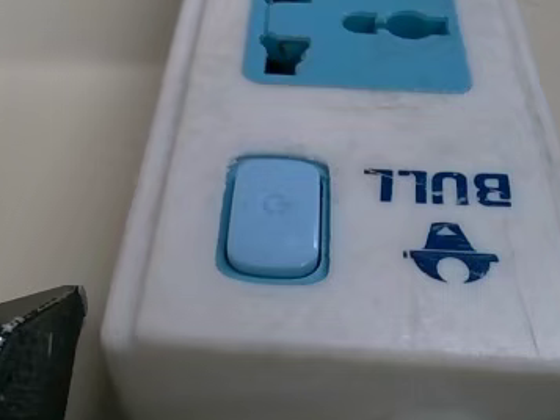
- Give me the range from the camera to the point at column 361, row 38. (in cm) A rough figure will do. Just the number.
= 10
- If I'm looking through this camera, how far away is the point at column 529, row 201? (in cm) A rough figure will do. Just the number.
= 8
- Measured from the camera, is the point at column 204, row 16 farther than the point at column 538, row 190? Yes or no?
= Yes.
- how far is it the point at column 529, row 201 to the point at column 204, row 16
(in cm) A rough figure will do. Just the number.
= 6
- Is the point at column 440, row 154 more than 4 centimetres from where the picture was taken? Yes or no?
= Yes.
